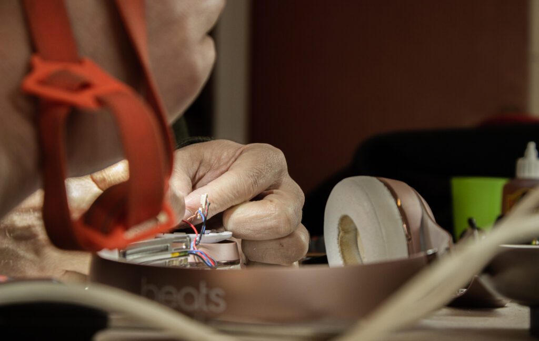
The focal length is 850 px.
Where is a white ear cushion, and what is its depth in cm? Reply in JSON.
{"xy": [366, 221], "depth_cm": 66.7}
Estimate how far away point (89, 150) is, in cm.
62.6
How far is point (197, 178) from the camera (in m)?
0.708
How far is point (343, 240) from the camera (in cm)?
67.0
